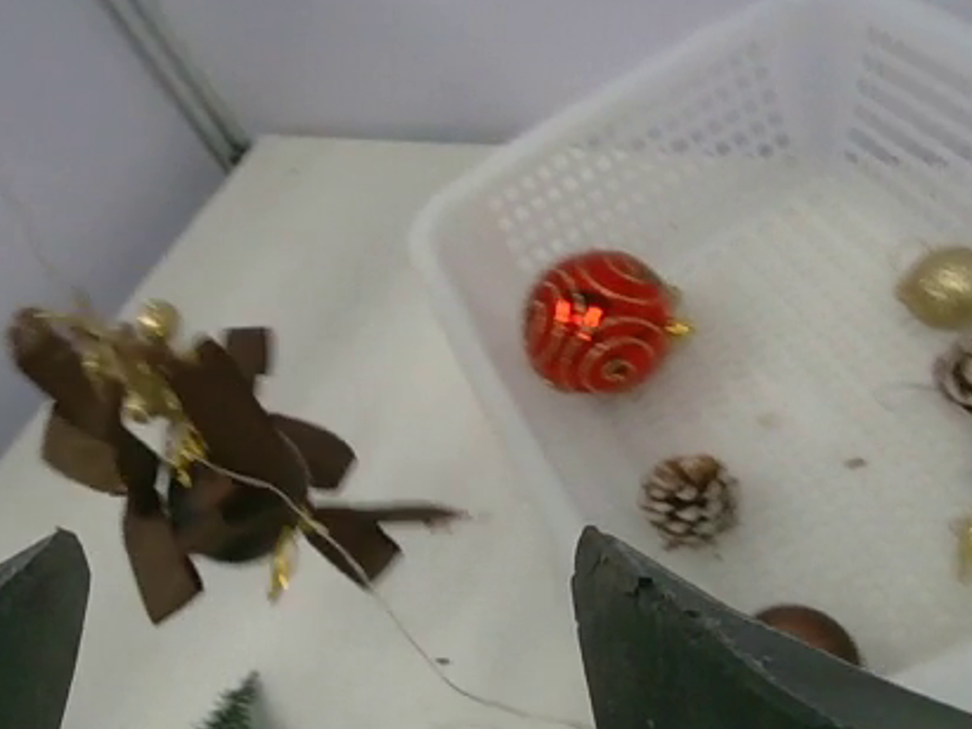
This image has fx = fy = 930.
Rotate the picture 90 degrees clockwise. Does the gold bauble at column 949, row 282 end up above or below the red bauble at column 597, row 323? Below
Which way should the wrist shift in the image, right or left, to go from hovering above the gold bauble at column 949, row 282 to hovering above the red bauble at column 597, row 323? Left
